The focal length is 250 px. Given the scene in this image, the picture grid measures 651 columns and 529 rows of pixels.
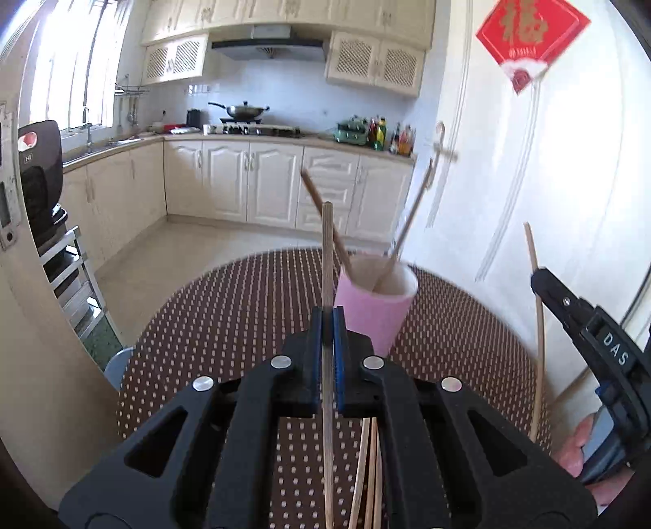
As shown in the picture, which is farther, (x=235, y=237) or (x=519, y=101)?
(x=235, y=237)

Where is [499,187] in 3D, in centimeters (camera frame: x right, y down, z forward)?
(40.2, -15.3, 48.3)

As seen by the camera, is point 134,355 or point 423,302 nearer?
point 134,355

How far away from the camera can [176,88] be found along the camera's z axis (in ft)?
5.750

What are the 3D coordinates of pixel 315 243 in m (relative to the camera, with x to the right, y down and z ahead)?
(-0.102, -0.067, 1.935)

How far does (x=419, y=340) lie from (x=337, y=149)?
5.106ft

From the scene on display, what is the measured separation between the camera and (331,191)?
1.786 m

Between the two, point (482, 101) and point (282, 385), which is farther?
point (482, 101)

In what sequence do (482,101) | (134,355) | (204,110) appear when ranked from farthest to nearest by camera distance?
(204,110) → (482,101) → (134,355)

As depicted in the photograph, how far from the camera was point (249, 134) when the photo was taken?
1.686 metres

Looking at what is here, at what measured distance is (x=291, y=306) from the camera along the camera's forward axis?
344 mm

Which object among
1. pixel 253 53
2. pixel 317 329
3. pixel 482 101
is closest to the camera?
pixel 317 329

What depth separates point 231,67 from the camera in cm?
170.2

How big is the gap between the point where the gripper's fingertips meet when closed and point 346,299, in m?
0.097

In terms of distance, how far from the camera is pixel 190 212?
6.222ft

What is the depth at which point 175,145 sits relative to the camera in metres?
1.593

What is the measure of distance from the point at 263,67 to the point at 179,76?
0.758m

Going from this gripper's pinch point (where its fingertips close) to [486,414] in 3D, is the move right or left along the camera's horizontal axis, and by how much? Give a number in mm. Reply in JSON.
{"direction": "right", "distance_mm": 45}

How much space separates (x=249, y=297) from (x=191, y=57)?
7.512ft

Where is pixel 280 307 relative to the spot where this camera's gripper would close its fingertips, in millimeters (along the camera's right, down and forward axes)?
(-66, 40, 208)

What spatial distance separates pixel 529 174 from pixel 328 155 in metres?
1.422

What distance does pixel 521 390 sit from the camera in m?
0.234

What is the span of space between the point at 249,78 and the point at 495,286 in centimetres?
232.1

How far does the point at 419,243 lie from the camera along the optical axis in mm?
873

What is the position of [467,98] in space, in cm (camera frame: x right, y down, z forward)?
(41.5, -46.2, 57.2)

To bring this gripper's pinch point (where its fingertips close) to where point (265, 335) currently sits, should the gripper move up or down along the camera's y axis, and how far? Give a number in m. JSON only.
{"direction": "down", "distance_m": 0.065}

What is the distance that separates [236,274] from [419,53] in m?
2.073
